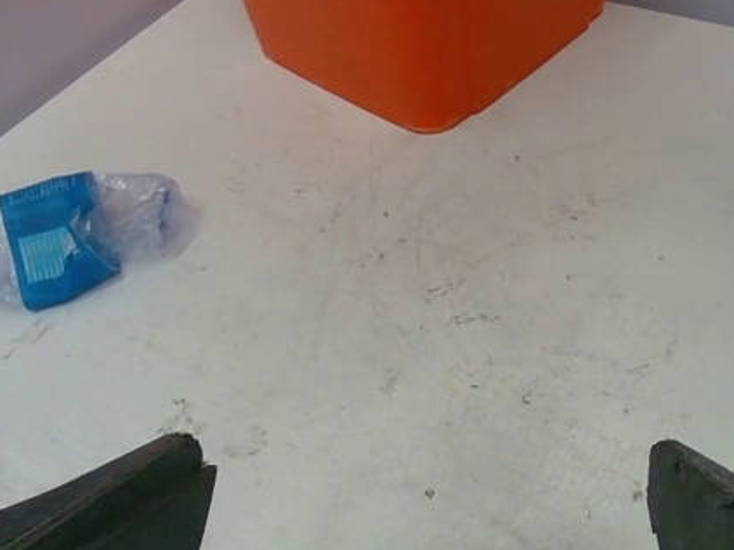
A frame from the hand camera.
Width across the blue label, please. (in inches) 2.5
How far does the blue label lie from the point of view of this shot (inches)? 19.8
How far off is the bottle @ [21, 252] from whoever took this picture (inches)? 20.0
